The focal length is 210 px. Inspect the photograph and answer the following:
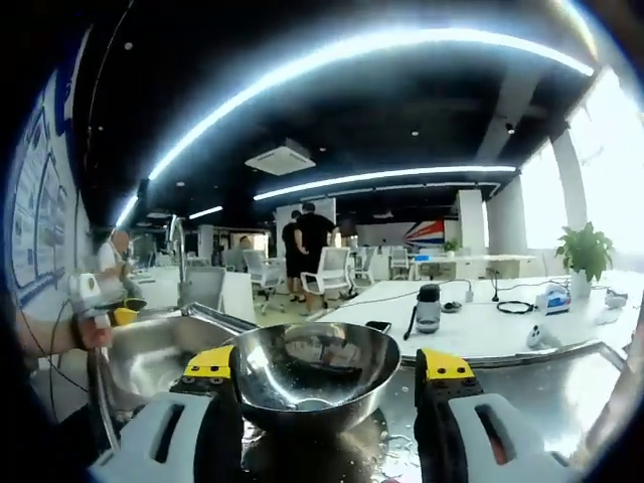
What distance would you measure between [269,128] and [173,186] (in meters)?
2.894

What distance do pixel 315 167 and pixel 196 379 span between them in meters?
4.153

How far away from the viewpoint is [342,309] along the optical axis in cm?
79.6

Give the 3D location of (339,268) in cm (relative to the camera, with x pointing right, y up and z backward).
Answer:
(9.6, -25.6, -270.5)

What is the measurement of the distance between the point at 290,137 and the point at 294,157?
43.2 centimetres

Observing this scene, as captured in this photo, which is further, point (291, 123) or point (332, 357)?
point (291, 123)

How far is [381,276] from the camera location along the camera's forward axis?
16.726 feet

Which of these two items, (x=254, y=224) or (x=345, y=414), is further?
(x=254, y=224)

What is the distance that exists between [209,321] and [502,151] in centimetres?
432.4

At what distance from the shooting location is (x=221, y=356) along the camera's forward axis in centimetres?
8.2

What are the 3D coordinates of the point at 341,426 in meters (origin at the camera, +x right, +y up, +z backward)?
(0.007, -0.135, -0.120)

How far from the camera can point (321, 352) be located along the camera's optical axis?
246 millimetres

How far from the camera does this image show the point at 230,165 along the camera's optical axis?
134.60 inches

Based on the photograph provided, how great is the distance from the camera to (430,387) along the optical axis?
6.3 cm

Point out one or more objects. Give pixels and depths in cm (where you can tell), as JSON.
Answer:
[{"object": "steel bowl", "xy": [317, 367], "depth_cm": 23.8}, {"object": "potted plant", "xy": [587, 252]}, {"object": "bottle", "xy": [428, 307], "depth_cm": 50.8}, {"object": "wet steel counter", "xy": [533, 387]}, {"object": "white table", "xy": [483, 327], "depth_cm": 46.7}, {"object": "sink", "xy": [151, 352]}]

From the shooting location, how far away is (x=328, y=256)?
2584 millimetres

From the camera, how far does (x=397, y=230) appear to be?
16.917 ft
